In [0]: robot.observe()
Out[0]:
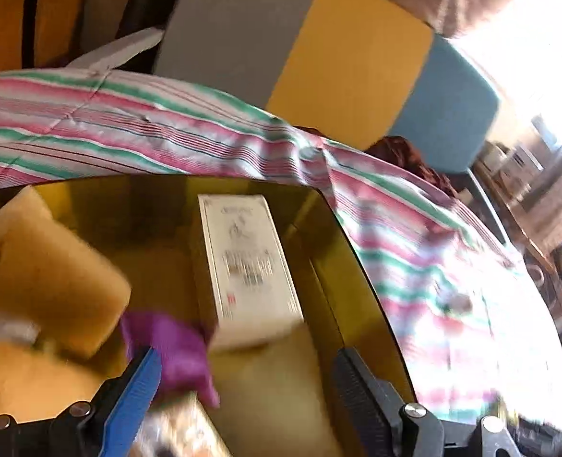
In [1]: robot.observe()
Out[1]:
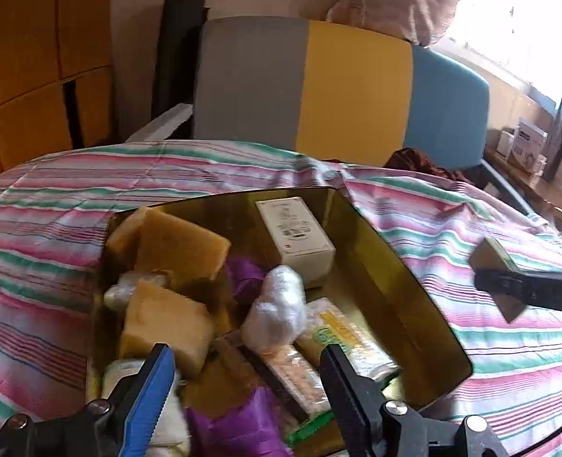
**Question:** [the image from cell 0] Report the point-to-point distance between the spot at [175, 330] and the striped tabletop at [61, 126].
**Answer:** 27.3 centimeters

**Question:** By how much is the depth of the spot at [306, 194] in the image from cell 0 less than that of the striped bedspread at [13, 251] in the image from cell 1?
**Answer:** 3.7 centimeters

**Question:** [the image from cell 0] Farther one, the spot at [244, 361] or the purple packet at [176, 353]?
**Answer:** the spot at [244, 361]

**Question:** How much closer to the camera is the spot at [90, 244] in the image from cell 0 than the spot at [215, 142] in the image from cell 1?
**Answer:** 35.6 centimeters

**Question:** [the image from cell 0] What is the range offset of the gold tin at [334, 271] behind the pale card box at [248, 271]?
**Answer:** 5.9 centimeters

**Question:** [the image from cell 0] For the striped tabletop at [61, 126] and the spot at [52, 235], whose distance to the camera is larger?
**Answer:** the striped tabletop at [61, 126]

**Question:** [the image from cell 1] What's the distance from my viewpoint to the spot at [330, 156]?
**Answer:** 101.2 centimeters

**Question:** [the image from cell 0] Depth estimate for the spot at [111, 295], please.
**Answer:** 11.9 centimeters

